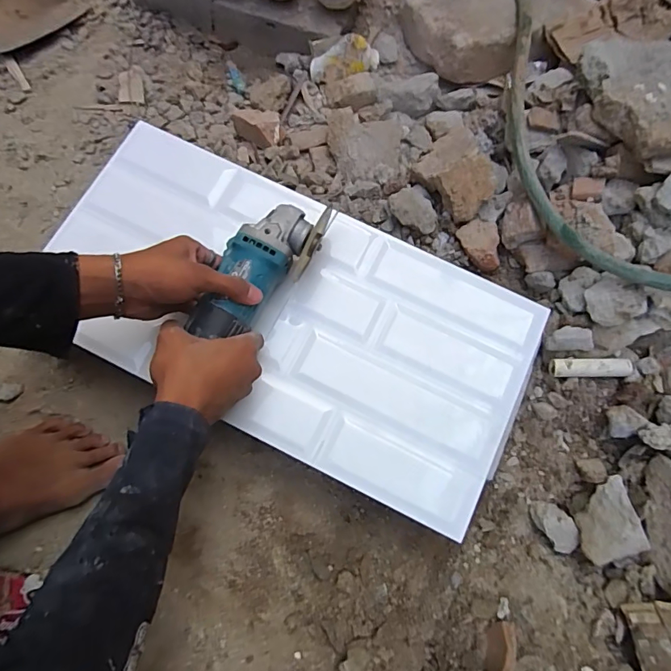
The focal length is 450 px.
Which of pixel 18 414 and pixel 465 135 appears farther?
pixel 465 135

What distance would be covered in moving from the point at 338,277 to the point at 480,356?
199mm

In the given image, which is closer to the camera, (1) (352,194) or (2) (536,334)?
(2) (536,334)

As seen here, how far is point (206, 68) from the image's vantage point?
77.6 cm

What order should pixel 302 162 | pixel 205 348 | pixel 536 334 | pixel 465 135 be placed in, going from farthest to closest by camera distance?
1. pixel 302 162
2. pixel 465 135
3. pixel 536 334
4. pixel 205 348

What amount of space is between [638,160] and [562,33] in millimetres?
276

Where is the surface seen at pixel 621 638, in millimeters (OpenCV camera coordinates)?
(304, 322, 476)

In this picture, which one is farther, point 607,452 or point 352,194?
point 352,194

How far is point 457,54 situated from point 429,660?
843mm

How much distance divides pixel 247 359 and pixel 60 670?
0.262 meters

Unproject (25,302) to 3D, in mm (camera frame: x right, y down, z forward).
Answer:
(-264, -28, 382)

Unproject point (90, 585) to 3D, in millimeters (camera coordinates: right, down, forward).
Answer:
(-171, 175, 314)

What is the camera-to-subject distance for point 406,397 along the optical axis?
0.527 m

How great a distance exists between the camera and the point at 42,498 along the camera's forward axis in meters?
0.508

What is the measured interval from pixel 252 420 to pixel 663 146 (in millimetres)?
579

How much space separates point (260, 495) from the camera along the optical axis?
57.9 cm

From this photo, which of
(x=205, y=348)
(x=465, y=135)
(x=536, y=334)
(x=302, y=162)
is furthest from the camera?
(x=302, y=162)

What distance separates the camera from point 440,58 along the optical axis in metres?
0.719

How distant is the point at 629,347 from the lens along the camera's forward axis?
56.7 cm

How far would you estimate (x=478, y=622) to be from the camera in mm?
512

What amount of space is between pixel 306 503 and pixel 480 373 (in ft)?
0.907

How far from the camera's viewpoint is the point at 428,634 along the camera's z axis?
527 millimetres

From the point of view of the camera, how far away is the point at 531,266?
588 millimetres
